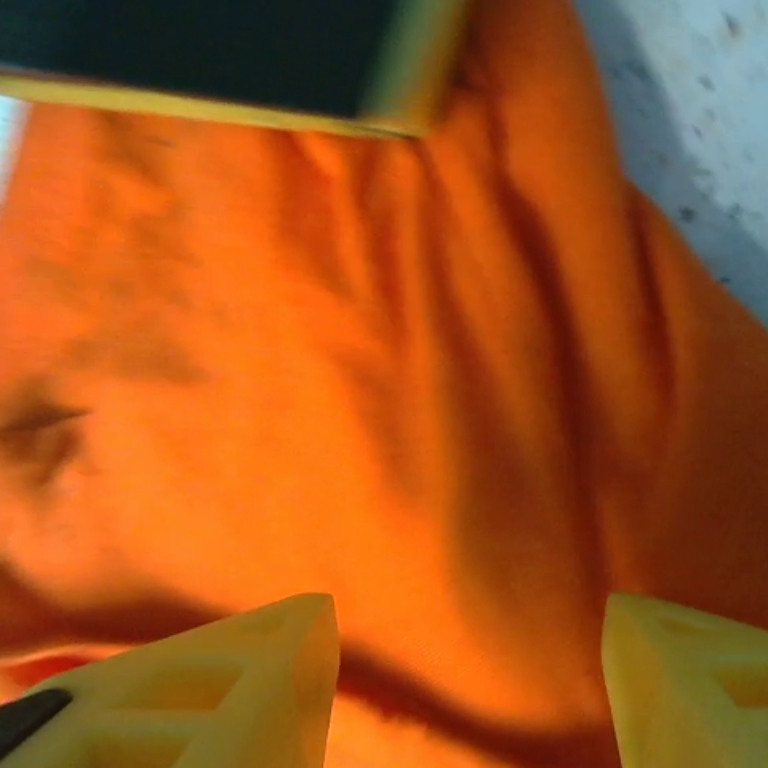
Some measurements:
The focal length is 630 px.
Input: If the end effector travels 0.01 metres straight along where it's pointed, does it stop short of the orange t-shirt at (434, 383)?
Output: yes
